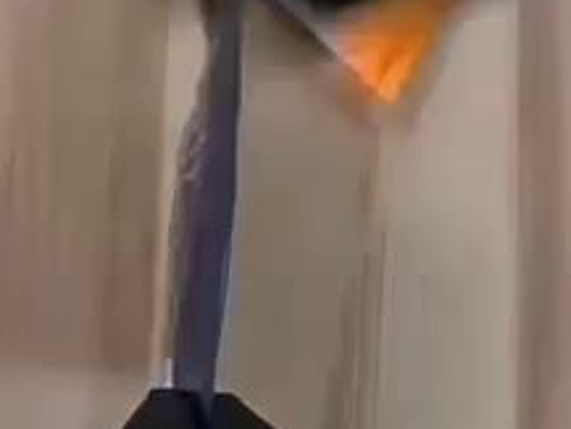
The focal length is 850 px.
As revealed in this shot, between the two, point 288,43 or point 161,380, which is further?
point 288,43

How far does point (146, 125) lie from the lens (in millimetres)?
161

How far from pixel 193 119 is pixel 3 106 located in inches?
1.45

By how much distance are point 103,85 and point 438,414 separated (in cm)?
9.7

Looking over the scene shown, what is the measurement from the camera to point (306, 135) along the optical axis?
17.9 centimetres

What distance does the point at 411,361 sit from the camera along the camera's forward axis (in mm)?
184

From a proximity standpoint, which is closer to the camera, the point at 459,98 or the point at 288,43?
the point at 288,43

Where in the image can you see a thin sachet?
[201,206]

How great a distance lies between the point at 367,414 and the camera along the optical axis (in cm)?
17.6

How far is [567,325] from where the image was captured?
209 millimetres

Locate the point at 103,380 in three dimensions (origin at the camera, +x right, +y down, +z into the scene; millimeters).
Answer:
(-33, 30, 149)

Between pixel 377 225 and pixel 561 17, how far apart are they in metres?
0.078

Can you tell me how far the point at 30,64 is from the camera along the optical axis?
15.1 cm

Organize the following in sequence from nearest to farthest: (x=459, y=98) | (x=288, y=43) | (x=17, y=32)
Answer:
1. (x=17, y=32)
2. (x=288, y=43)
3. (x=459, y=98)

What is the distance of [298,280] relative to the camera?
173 millimetres

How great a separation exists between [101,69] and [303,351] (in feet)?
0.220

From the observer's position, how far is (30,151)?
14.9 cm

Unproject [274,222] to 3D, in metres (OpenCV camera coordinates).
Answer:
(-0.003, 0.002, 0.172)
